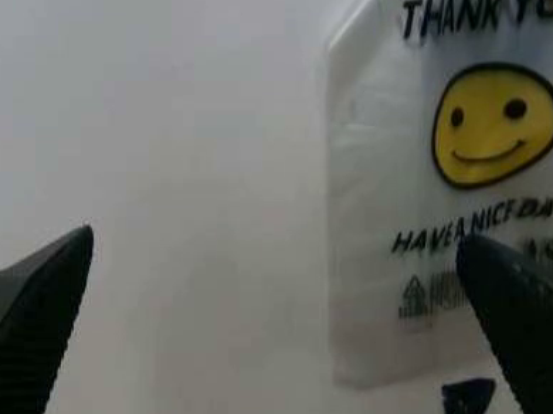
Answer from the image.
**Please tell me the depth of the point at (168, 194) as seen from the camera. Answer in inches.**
15.8 inches

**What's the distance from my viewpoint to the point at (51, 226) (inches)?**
15.0 inches

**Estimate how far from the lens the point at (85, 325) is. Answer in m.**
0.405 meters

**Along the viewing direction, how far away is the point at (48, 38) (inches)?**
14.1 inches

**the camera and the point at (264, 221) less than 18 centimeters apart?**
no

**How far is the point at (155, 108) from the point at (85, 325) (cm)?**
16.1 centimeters

